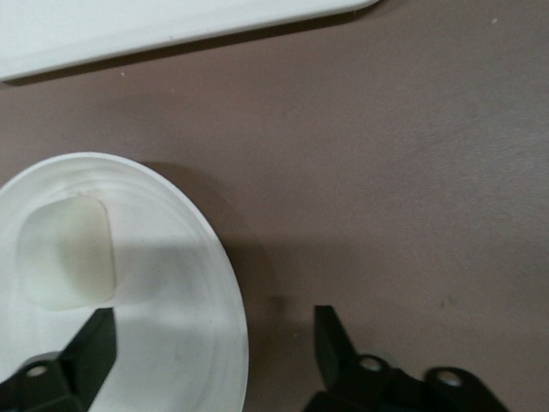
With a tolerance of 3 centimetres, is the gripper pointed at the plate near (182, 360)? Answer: No
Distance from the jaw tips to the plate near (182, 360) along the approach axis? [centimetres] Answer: 2.7 centimetres
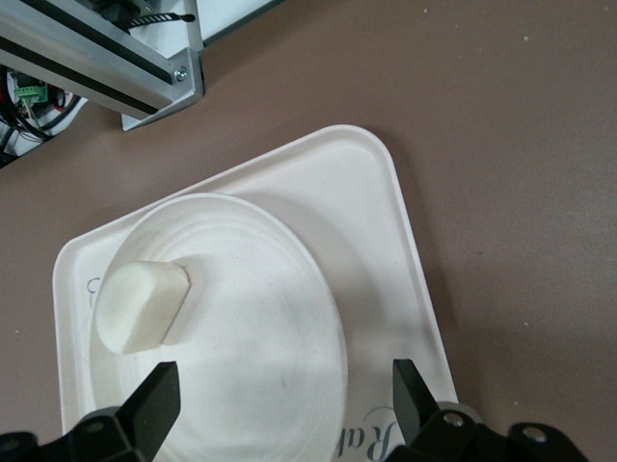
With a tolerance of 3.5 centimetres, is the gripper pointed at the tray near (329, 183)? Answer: No
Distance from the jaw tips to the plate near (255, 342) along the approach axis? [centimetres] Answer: 6.7 centimetres
